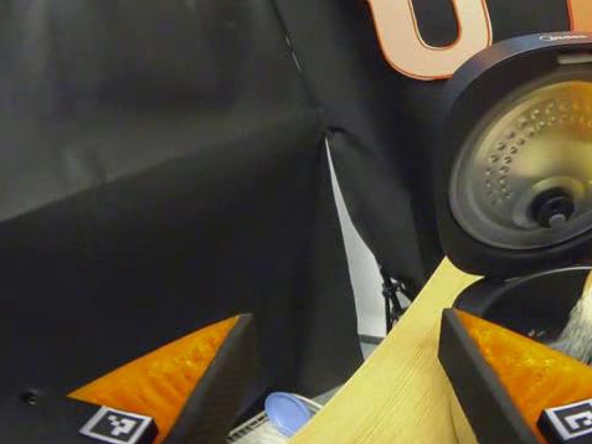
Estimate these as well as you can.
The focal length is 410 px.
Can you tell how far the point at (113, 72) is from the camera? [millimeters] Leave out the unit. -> 607
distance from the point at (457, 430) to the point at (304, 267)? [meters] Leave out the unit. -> 0.801
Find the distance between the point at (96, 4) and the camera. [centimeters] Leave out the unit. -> 55.9
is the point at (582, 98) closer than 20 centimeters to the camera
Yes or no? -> No
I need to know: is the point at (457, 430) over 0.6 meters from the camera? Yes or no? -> No
